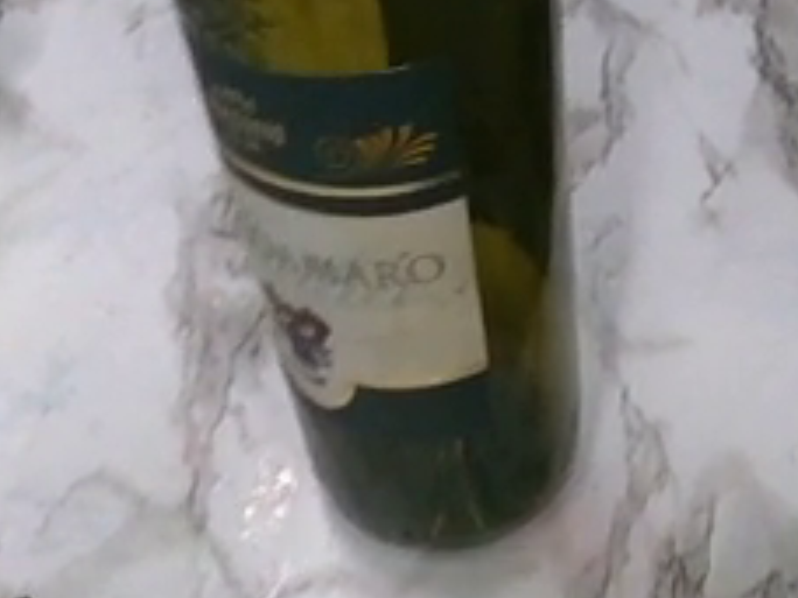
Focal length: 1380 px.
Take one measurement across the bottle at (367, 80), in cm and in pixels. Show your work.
Physical size ≈ 6.7 cm
Opposite edges: (205, 91), (554, 69)
Size in pixels = √((554 - 205)² + (91 - 69)²) = 350 px
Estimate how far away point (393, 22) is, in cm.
23.6
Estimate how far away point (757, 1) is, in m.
0.461
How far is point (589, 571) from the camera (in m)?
0.373
